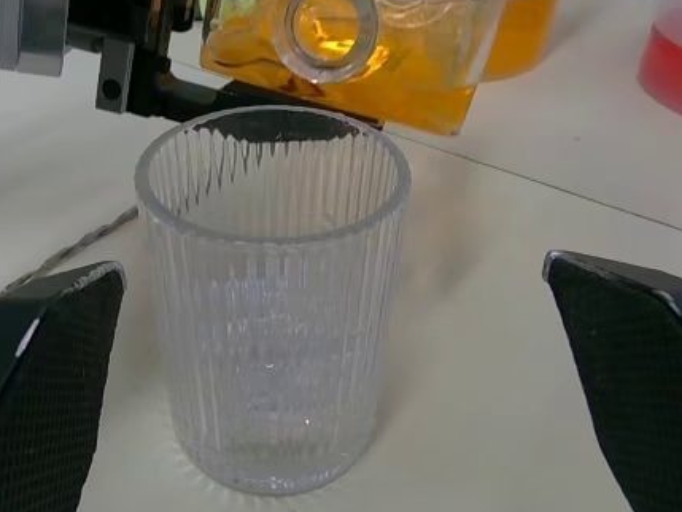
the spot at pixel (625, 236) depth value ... 298mm
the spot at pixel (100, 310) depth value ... 91mm
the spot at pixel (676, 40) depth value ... 386mm
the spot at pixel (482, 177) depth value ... 334mm
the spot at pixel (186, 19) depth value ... 199mm
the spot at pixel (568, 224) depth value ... 304mm
